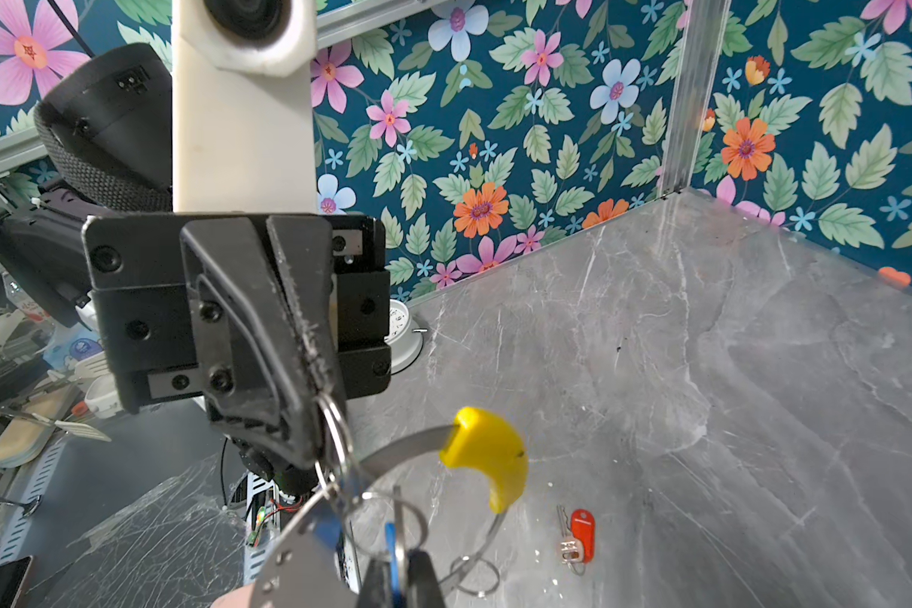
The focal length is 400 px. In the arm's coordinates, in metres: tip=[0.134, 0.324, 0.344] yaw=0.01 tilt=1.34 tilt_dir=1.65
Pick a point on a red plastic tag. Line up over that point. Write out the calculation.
Red plastic tag: at (579, 535)
Going straight down, the gripper lands: below the picture
Error right in the picture ~ 0.100 m
Error up in the picture ~ 0.142 m
Picture right, in the arm's axes = (cos(yaw), sin(yaw)) = (cos(0.01), sin(0.01)) = (1.000, 0.010)
Picture up, in the arm's axes = (-sin(yaw), cos(yaw)) = (-0.010, 1.000)
Move = error right * picture right + error up * picture up = 0.100 * (1.000, 0.010) + 0.142 * (-0.010, 1.000) = (0.099, 0.143) m
Target = tip + move = (0.134, 0.324) + (0.099, 0.143) = (0.233, 0.467) m
Distance to move = sqrt(0.099**2 + 0.143**2) = 0.174 m
Lined up before the move (within 0.02 m)? 0.174 >= 0.02, so no
